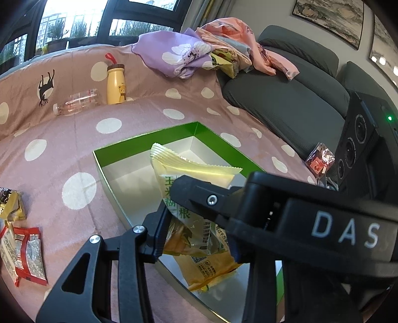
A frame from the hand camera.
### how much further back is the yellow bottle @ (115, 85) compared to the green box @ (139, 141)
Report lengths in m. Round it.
approximately 0.17 metres

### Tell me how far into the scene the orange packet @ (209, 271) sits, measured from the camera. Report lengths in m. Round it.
approximately 0.12 metres

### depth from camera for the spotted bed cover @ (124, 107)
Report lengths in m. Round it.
approximately 0.40 metres

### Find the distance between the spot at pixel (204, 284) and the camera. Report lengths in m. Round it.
approximately 0.11 metres

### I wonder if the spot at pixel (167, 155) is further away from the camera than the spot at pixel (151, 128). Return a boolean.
false

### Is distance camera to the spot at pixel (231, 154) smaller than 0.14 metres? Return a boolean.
false

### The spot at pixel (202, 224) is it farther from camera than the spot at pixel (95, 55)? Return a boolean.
false

